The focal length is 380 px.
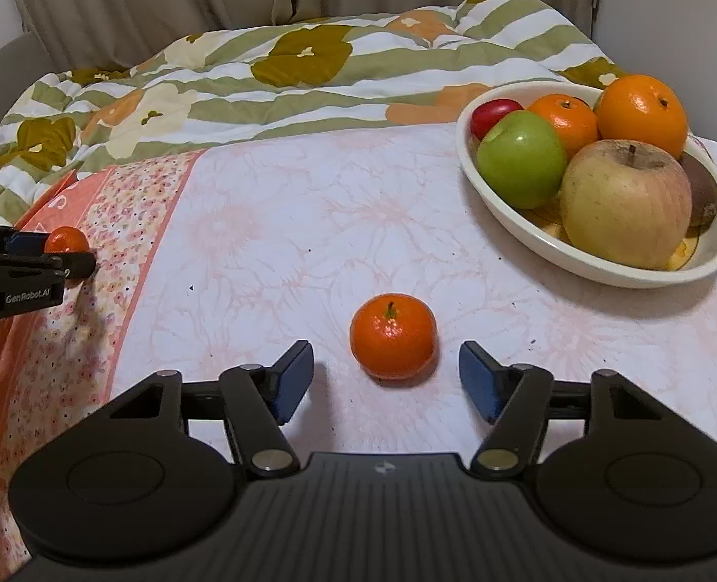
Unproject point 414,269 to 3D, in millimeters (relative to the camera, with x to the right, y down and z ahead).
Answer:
(30, -12, 204)

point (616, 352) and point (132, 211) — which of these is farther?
point (132, 211)

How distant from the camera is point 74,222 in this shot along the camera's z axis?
0.279 meters

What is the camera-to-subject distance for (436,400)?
0.163m

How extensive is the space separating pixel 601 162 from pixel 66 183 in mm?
468

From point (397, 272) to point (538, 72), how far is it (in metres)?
0.664

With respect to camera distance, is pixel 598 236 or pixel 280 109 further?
pixel 280 109

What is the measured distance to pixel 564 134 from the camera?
7.69 inches

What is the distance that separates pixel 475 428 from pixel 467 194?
14.5 centimetres

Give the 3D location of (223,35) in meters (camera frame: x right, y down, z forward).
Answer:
(-0.433, -0.771, 0.936)

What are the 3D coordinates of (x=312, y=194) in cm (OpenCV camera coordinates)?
(-3.1, -6.4, 25.0)

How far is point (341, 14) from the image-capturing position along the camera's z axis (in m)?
1.038

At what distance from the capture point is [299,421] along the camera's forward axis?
0.165 metres

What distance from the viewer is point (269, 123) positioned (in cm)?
66.8

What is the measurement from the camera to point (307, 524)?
46mm

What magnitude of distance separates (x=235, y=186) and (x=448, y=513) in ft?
0.871

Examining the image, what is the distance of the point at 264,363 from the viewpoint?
184 millimetres

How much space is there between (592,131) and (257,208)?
0.225 m

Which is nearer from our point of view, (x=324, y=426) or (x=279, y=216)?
(x=324, y=426)

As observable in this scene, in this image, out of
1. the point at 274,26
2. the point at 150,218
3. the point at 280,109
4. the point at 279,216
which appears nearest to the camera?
the point at 279,216

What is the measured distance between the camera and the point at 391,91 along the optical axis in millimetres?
662

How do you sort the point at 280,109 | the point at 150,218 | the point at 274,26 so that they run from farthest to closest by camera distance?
the point at 274,26, the point at 280,109, the point at 150,218

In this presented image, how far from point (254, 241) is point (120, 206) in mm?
152
